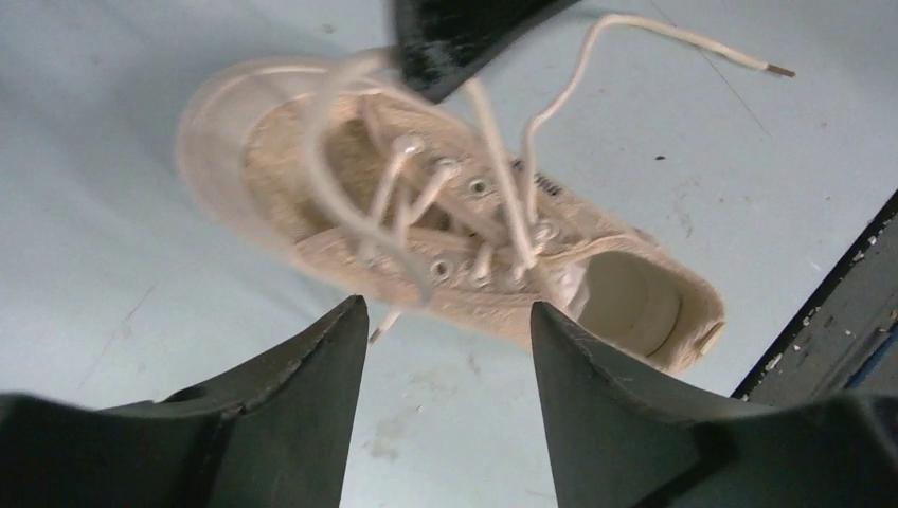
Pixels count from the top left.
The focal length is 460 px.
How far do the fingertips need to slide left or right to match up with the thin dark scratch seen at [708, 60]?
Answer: It comes to 14.9 cm right.
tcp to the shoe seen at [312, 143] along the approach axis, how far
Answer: Close to 7.0 cm.
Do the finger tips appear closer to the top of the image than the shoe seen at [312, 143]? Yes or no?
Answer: No.
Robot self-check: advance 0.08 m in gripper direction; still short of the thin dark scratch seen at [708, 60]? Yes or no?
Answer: yes
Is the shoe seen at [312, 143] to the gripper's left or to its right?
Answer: For the shoe seen at [312, 143], it's left.
